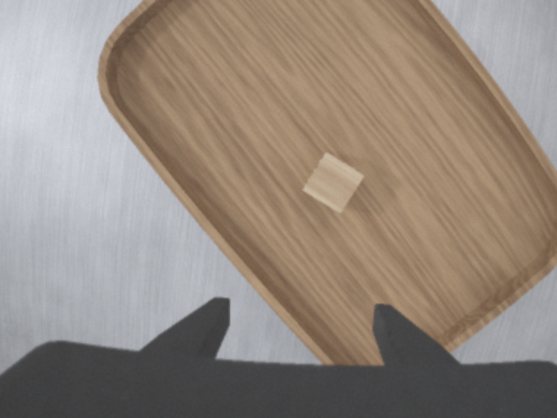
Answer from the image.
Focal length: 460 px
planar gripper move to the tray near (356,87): 3 cm to the right, 9 cm up
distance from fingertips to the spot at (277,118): 14 cm
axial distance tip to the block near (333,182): 9 cm
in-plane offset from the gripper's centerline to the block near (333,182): 2 cm to the right, 4 cm up
